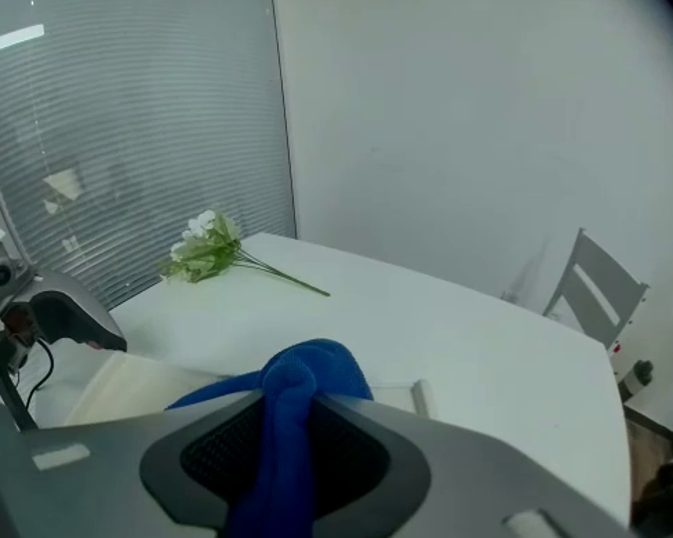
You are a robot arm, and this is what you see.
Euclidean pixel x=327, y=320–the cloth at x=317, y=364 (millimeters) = 168
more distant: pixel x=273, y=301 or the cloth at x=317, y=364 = pixel x=273, y=301
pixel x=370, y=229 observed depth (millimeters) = 1011
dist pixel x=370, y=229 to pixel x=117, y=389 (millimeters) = 1018
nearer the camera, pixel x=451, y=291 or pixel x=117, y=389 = pixel x=117, y=389
